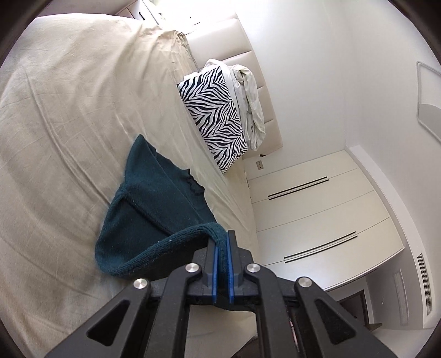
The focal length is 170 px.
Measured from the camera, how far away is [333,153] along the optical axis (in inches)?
96.17

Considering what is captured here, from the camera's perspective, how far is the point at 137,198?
27.2cm

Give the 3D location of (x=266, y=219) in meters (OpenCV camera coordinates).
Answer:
(0.639, 0.417, 2.271)

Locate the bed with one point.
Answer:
(68,110)

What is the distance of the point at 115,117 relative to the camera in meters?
0.261

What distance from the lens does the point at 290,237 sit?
1963 mm

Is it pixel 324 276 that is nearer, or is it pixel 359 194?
pixel 324 276

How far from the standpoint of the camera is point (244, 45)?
122.9cm

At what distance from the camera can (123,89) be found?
0.966ft

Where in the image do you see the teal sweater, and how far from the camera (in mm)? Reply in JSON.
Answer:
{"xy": [154, 209], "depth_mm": 312}

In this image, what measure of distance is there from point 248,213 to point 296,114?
60.96 inches

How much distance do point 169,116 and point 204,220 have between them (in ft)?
1.218

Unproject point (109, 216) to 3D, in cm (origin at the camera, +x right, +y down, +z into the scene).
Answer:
(-16.1, 3.9, 20.4)

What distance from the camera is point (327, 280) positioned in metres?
1.433

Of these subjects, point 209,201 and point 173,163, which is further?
point 209,201

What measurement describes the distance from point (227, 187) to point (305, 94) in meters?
1.762

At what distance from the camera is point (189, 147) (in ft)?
2.049

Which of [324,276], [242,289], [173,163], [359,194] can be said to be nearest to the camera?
[242,289]

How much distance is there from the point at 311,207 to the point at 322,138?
112.5cm
